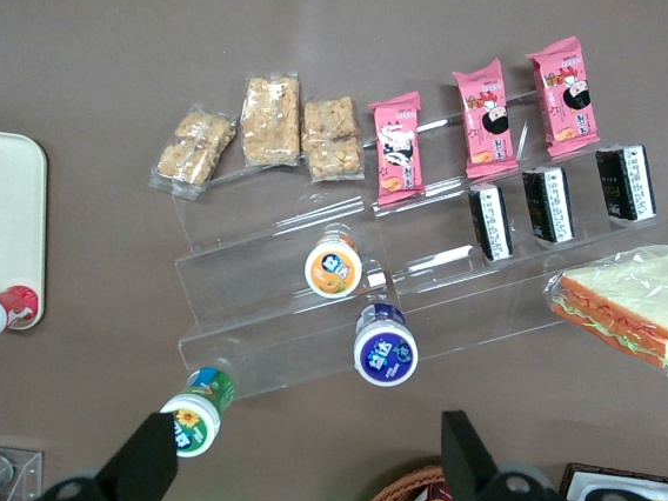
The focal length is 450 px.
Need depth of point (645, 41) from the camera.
Around 55.0 cm.

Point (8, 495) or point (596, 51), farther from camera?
Point (8, 495).

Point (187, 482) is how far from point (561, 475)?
Around 55.1 cm.

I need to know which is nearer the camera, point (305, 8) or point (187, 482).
Point (305, 8).

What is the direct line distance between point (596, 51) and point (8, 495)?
Around 102.0 cm.

